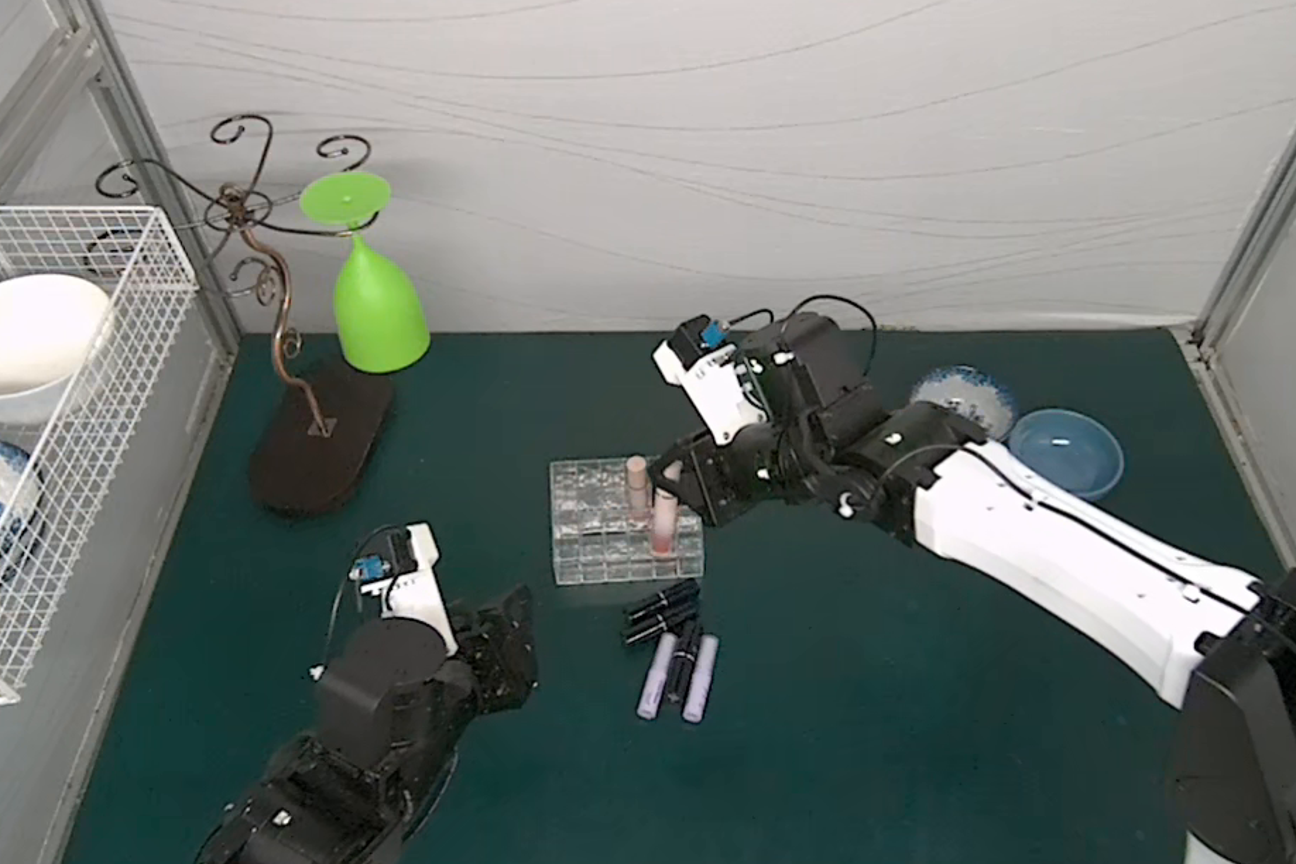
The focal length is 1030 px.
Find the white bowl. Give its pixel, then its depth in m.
(12, 363), 0.747 m
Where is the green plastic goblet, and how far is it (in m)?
(380, 325), 0.936 m
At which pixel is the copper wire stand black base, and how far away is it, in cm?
(311, 451), 111.1 cm
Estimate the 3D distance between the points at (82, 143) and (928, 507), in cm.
87.8
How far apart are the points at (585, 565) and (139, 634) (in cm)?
42.7
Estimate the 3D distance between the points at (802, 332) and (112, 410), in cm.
47.0
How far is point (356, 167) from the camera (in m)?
0.92
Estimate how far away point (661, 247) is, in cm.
118.8
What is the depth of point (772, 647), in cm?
96.2
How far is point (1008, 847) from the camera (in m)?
0.85
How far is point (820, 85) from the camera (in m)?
1.02
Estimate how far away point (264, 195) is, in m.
0.91
